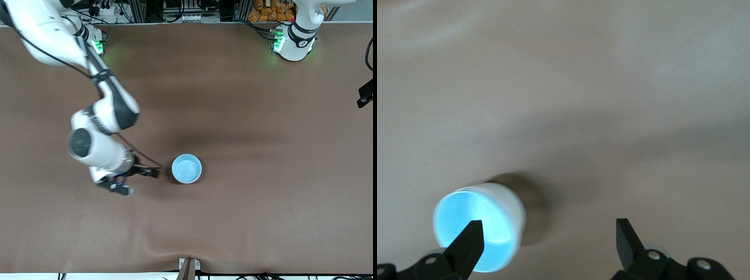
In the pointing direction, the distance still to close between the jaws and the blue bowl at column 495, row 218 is 0.16 metres.
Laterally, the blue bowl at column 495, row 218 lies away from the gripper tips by 0.09 metres left.
